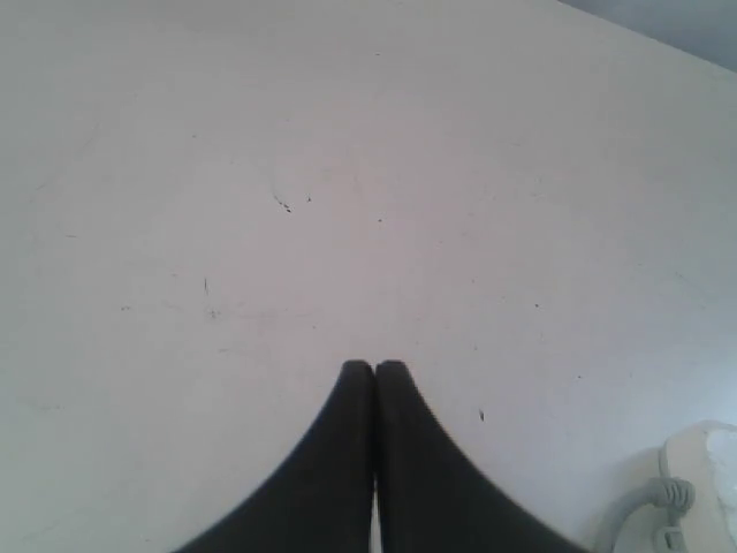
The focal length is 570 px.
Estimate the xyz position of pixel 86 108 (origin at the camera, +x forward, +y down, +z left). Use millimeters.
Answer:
(311, -77, 152)

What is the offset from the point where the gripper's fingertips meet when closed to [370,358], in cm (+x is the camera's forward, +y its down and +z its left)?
(14.3, 1.8, 0.0)

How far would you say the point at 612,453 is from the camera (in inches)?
10.64

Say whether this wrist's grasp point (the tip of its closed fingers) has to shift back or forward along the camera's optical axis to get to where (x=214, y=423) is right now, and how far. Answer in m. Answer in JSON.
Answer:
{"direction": "forward", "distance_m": 0.103}

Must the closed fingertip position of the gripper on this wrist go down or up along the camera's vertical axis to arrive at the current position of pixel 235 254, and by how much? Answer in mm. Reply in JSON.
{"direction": "up", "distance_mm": 30}

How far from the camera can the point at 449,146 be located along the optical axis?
0.393 meters

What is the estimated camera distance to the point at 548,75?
511mm

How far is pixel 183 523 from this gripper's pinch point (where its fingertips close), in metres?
0.119

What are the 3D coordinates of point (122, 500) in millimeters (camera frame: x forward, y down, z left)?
(197, 86, 84)

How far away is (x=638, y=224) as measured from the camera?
40.3 centimetres

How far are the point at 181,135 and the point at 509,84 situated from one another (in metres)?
0.283

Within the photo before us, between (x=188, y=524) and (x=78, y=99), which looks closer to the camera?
(x=188, y=524)

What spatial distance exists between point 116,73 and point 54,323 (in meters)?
0.173

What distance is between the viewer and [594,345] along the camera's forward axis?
0.313 meters

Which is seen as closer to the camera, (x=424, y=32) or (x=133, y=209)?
(x=133, y=209)

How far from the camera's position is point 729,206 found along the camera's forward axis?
0.458 metres

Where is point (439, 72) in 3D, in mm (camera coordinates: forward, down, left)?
(455, -143, -58)

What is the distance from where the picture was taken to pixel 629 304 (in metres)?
0.344

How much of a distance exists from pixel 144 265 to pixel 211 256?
0.098ft

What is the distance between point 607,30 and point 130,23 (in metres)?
0.496

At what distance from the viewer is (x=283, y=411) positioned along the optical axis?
0.234 metres

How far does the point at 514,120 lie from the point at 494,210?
4.49 inches

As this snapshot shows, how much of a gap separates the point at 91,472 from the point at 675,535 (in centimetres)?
23.8

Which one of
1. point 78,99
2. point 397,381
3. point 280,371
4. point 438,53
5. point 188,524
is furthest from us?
point 438,53

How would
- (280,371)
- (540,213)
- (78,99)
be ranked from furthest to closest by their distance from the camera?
1. (540,213)
2. (78,99)
3. (280,371)

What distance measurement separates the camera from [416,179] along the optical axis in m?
0.360

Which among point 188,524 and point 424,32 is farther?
point 424,32
